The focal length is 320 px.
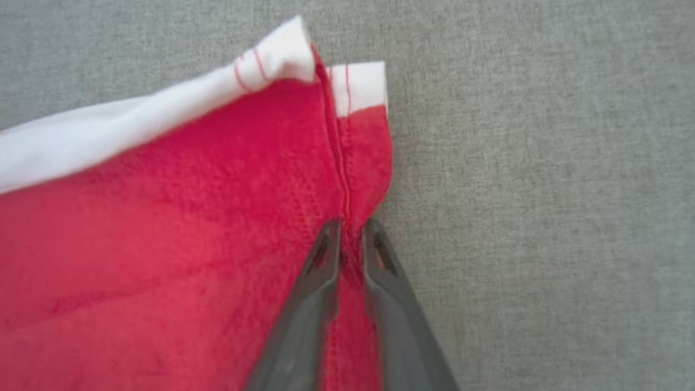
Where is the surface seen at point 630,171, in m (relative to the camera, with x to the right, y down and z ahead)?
(0.087, -0.007, 0.091)

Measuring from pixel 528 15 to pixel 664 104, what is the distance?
0.051m

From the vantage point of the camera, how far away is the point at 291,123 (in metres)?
0.098

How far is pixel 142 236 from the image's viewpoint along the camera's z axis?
0.103m

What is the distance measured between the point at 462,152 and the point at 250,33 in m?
0.084

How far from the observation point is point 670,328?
0.288ft

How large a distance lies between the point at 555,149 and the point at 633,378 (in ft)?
0.244

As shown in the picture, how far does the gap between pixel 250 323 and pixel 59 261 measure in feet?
0.225

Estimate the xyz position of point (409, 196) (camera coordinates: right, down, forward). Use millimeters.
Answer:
(19, 0, 99)

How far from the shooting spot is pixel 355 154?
0.095m

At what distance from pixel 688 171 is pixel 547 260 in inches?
2.07

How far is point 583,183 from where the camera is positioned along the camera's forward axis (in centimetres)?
9.2

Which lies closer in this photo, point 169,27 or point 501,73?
point 501,73

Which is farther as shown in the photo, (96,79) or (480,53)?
(96,79)

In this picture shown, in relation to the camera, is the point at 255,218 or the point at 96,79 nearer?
the point at 255,218

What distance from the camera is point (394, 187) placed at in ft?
0.327

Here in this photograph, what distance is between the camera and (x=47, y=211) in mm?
106

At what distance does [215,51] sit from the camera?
4.46 inches

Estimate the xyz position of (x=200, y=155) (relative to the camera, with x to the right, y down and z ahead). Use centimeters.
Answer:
(-4.6, -1.3, 10.2)

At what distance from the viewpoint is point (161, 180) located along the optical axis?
0.103m

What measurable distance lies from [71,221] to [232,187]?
0.187 ft
